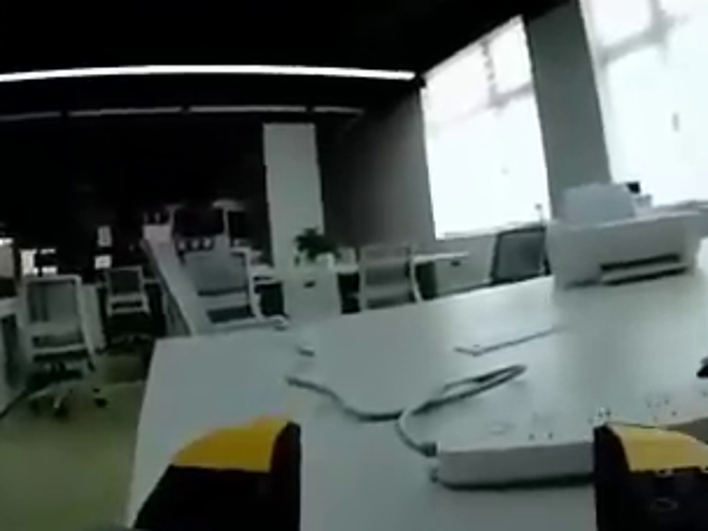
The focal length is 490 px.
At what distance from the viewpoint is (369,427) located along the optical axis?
0.452 m

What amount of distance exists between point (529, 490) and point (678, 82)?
10.058 feet

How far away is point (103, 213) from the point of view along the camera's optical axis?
16.574 feet

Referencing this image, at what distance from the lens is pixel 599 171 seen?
3.071m

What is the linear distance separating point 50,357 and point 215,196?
3.165 meters

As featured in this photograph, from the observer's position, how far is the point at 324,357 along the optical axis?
2.571ft

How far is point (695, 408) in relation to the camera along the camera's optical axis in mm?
252

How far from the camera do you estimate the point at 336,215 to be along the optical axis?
21.013 feet

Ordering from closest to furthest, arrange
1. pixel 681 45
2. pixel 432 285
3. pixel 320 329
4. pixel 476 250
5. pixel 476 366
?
pixel 476 366 → pixel 320 329 → pixel 681 45 → pixel 432 285 → pixel 476 250

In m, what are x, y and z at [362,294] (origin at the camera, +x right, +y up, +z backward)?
(0.057, -0.208, -3.496)

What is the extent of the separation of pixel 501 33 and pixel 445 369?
401.0 centimetres

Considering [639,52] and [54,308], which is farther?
[54,308]

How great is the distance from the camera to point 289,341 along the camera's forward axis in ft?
3.155

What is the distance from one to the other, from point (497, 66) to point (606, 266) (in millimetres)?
3354

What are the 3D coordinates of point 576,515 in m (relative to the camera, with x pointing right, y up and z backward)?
(0.120, -0.151, -0.236)

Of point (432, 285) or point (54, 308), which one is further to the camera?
point (432, 285)

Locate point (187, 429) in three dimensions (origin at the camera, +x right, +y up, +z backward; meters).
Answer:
(-0.179, -0.175, -0.476)

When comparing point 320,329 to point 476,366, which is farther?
point 320,329

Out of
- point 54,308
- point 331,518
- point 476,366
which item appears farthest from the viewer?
point 54,308

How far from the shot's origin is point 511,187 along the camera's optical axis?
13.248 feet

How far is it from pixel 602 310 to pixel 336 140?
18.706 feet

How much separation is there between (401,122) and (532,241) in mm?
2933

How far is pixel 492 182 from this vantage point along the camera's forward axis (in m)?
4.250
